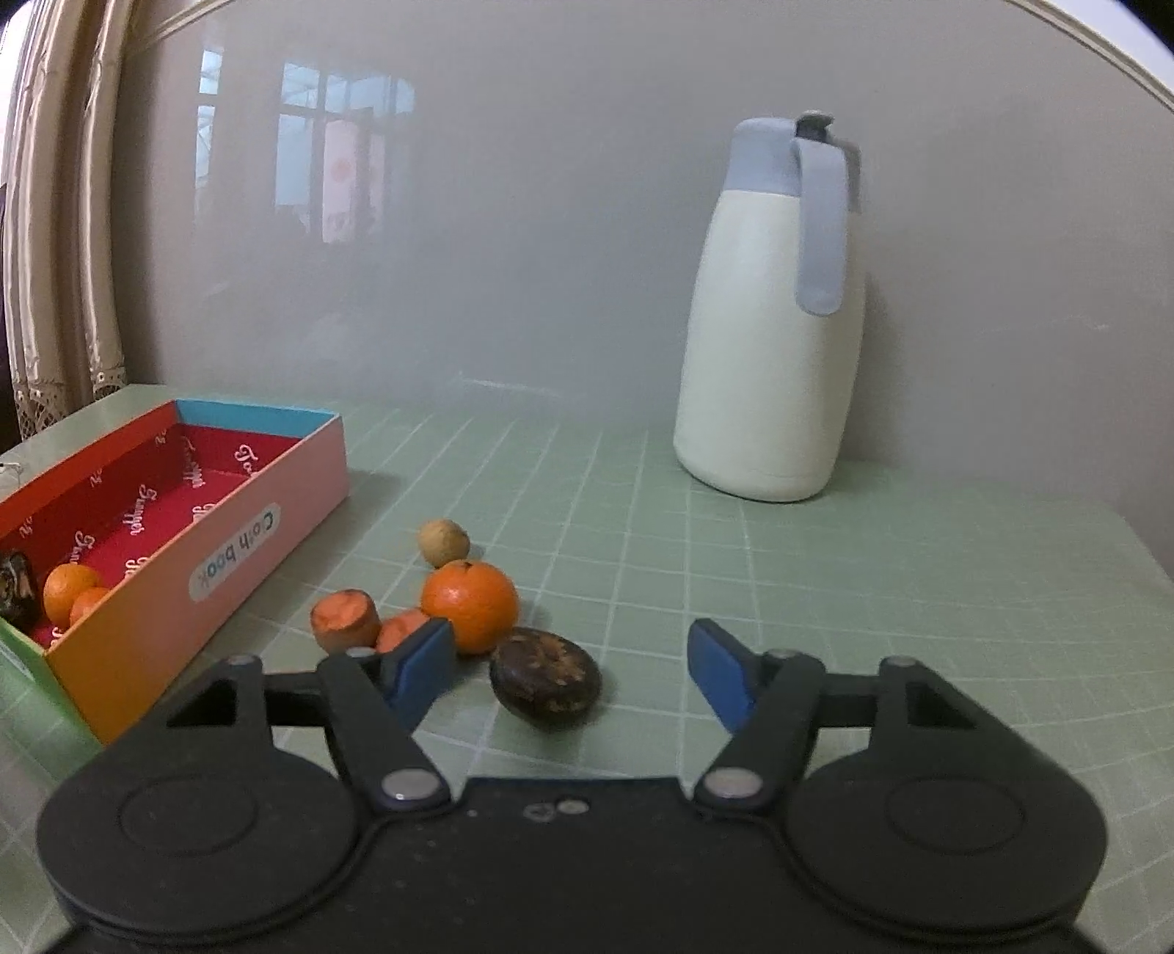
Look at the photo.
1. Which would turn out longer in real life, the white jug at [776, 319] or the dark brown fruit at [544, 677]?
The white jug.
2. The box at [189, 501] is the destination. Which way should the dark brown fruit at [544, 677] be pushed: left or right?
Left.
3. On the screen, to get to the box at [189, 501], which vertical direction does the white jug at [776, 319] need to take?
Down.
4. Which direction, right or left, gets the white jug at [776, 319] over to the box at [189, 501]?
Left.
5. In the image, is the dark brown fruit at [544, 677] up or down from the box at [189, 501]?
Down.
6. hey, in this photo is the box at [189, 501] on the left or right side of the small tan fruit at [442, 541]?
Left.
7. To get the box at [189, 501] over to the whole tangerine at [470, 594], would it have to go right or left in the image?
Right.
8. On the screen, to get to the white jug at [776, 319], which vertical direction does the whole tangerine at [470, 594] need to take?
Up.
